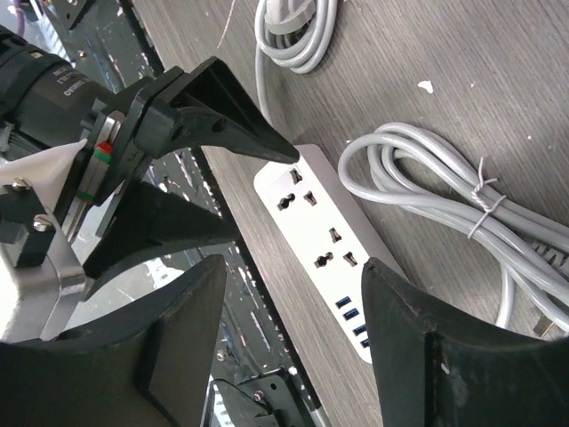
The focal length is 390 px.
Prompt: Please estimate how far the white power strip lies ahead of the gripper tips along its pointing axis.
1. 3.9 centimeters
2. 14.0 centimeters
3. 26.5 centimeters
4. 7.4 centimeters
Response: 4.

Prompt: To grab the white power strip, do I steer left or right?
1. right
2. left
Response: 1.

